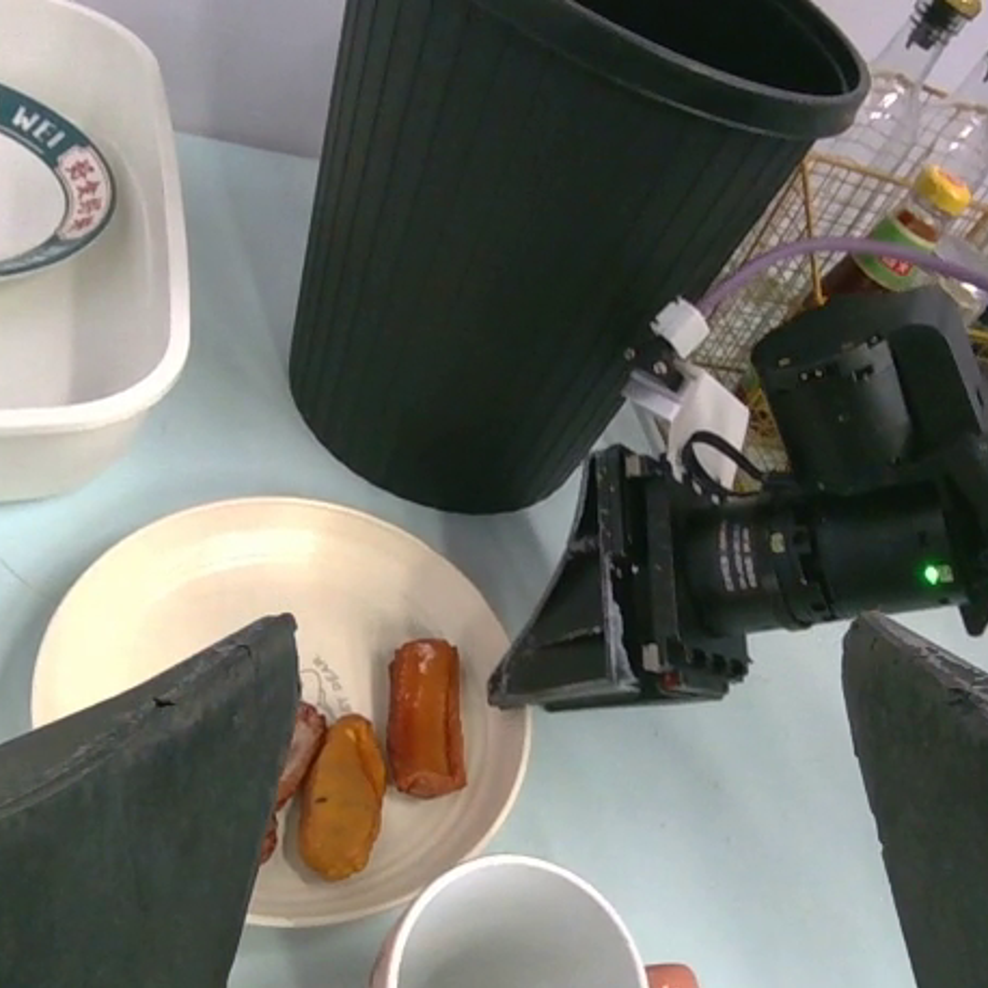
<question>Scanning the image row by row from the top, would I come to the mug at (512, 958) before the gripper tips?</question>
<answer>no</answer>
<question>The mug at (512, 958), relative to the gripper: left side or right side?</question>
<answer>left</answer>
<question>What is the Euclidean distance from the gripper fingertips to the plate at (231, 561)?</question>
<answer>32.9 cm</answer>
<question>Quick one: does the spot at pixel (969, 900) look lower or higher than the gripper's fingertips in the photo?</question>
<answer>lower</answer>
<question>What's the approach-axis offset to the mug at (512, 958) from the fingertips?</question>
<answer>0.6 cm</answer>
